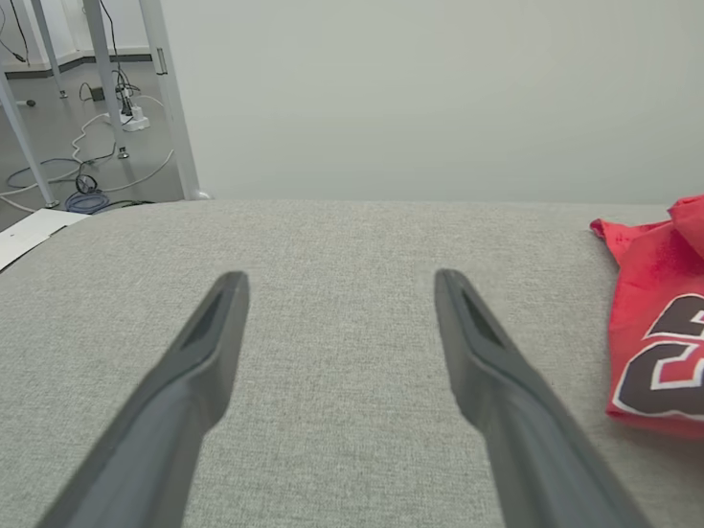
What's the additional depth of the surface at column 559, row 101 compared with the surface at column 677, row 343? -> about 15.4 inches
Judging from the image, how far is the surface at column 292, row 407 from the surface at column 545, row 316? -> about 6.2 inches
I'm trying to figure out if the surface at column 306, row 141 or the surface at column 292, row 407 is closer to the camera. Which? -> the surface at column 292, row 407
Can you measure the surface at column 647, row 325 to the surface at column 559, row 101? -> about 17.4 inches
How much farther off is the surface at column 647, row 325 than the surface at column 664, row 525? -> about 2.0 inches
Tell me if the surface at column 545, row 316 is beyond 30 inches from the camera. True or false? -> false
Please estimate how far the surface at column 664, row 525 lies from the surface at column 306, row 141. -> about 22.7 inches
